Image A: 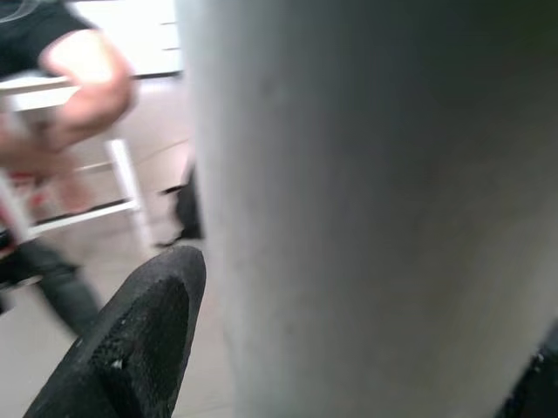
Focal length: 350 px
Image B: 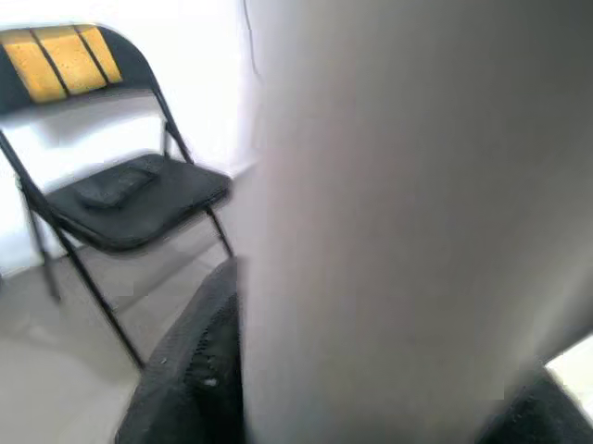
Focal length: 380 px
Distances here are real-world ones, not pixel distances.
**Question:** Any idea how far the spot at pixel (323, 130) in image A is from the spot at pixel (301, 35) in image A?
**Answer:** 1.4 cm

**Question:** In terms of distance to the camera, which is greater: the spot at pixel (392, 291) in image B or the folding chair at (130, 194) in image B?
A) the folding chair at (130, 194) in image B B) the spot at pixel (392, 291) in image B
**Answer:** A)

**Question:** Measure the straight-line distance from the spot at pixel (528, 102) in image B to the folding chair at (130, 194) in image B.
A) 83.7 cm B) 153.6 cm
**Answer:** A)

